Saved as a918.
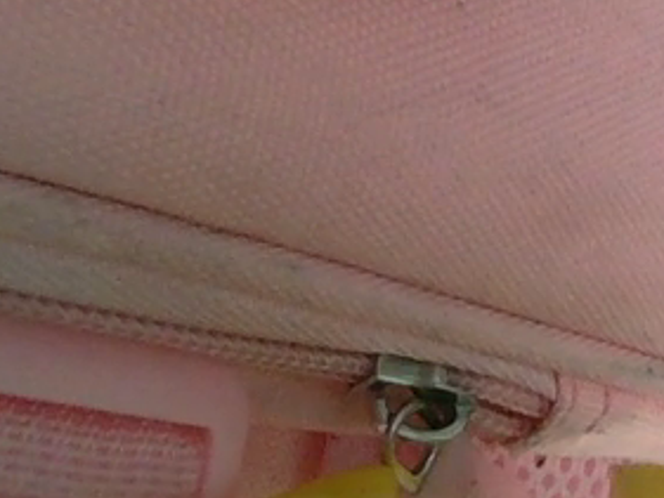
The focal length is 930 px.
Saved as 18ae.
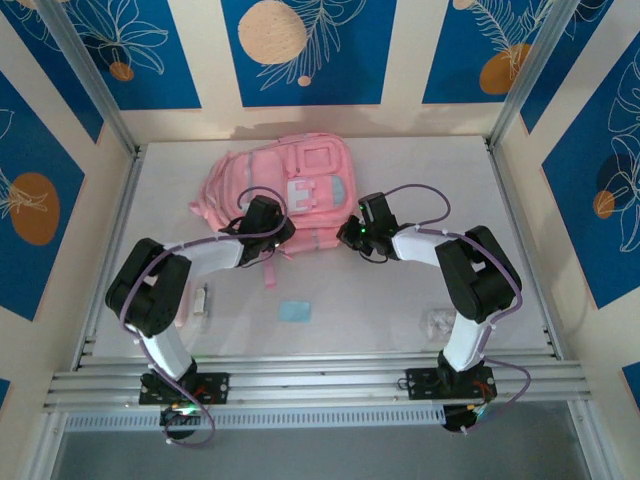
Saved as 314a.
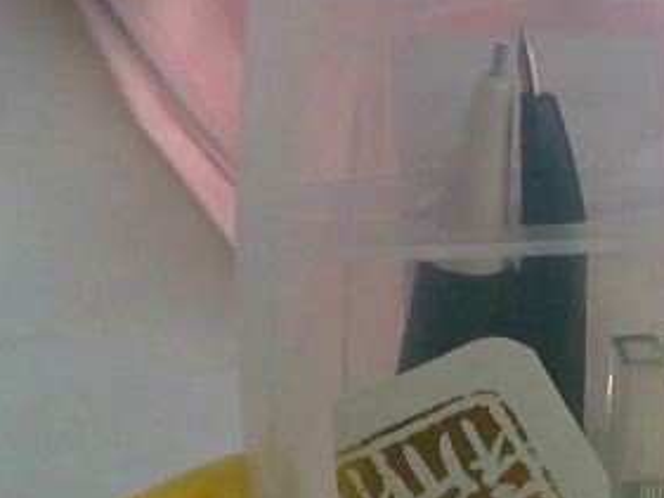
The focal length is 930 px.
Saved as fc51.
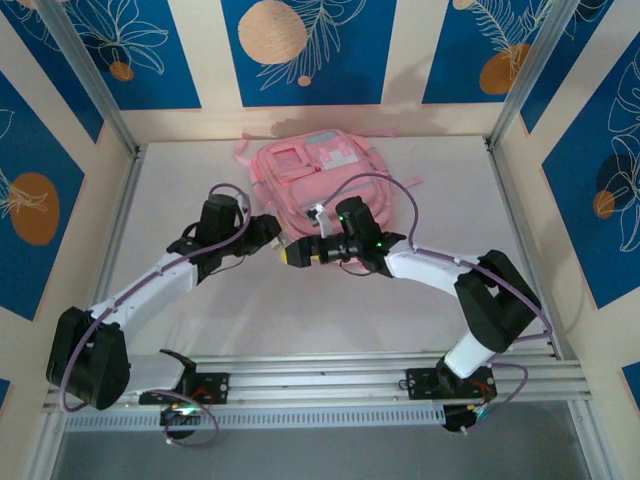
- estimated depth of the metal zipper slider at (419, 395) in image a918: 9.2 centimeters
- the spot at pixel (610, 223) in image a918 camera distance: 8.8 centimeters
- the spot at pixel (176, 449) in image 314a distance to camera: 25.0 centimeters
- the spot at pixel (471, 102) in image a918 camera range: 8.3 centimeters
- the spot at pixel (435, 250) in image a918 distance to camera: 8.5 centimeters
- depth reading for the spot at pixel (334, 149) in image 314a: 7.6 centimeters
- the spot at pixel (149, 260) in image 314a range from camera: 24.4 centimeters
